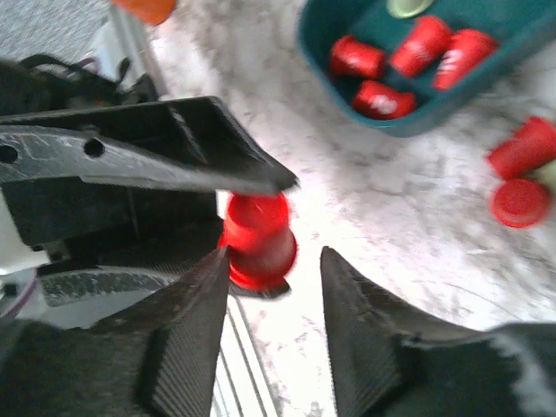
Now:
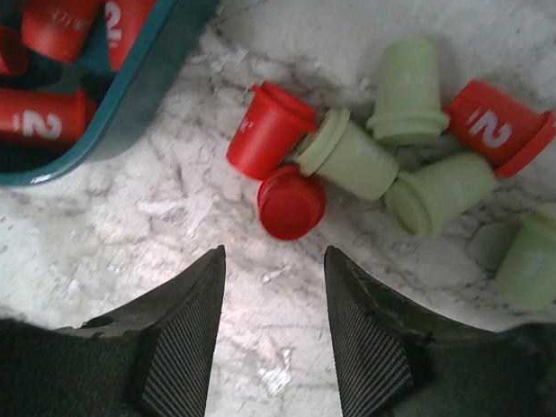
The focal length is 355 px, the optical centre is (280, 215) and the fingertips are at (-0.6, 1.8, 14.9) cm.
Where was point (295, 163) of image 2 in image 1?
[536, 175]
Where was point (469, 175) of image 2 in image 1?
out of view
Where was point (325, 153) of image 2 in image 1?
out of view
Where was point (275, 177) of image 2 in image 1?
[517, 179]
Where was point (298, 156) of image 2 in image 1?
[541, 170]
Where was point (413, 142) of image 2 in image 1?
out of view
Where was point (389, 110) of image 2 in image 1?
out of view
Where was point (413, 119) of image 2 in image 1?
out of view
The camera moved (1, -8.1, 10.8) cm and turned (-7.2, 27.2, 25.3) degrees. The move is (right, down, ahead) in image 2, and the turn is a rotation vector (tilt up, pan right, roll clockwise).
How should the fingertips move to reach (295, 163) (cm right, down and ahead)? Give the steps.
In image 1: (536, 175)
Lens distortion: small
Corrected for the turn = (536, 175) rotated by (7.2, -27.2, -25.3) degrees = (300, 82)
Shift in y = 82 - 163 = -81 px
Pixels from centre = 82 - 215 = -133 px
Depth = (focal length · move down - pixels from centre · move ahead) / shift = (355 · (-8.1) - (-133) · 10.8) / (-81) = (-2875.5 - (-1436.4)) / (-81) = -1439.1 / (-81) = 17.8 cm
Right of the camera = (x - centre x) · depth / focal length = (295 - 280) · 17.8 / 355 = 0.8 cm
Down from the camera = (y - centre y) · depth / focal length = (163 - 215) · 17.8 / 355 = -2.6 cm
From the fingertips = (right, down, depth) - fingertips = (0.8, -2.6, 17.8) - (-0.6, 1.8, 14.9) = (1.4, -4.4, 2.9) cm
Between the fingers? no
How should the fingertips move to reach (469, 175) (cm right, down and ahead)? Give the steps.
In image 1: out of view, so can't triangulate
Depth by eye ≈ 16.2 cm
Right of the camera = (x - centre x) · depth / focal length = (469 - 280) · 16.2 / 355 = 8.6 cm
Down from the camera = (y - centre y) · depth / focal length = (175 - 215) · 16.2 / 355 = -1.8 cm
From the fingertips = (right, down, depth) - fingertips = (8.6, -1.8, 16.2) - (-0.6, 1.8, 14.9) = (9.2, -3.6, 1.3) cm
Between the fingers? no
